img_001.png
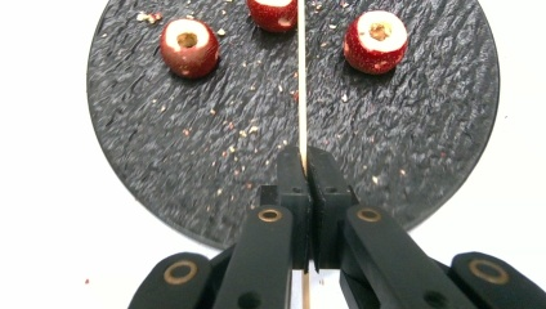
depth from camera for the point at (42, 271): 137mm
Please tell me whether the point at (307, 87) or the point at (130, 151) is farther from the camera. the point at (307, 87)
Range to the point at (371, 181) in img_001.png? 130mm
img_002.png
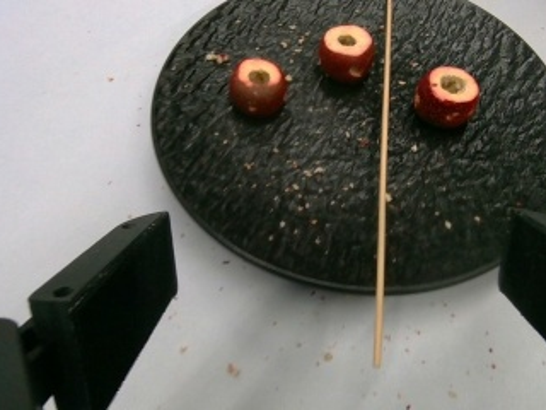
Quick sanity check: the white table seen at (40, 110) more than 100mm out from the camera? yes
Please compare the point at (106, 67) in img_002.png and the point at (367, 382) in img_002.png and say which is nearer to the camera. the point at (367, 382) in img_002.png
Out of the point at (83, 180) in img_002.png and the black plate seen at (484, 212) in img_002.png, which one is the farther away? the point at (83, 180) in img_002.png
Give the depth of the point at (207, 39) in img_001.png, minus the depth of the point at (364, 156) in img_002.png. -42mm
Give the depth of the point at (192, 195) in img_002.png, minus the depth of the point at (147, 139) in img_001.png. 26mm
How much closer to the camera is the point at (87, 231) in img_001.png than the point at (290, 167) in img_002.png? 38mm
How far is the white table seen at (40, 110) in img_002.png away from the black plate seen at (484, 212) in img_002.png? 241mm
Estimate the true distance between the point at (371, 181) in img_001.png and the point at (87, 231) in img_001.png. 144mm
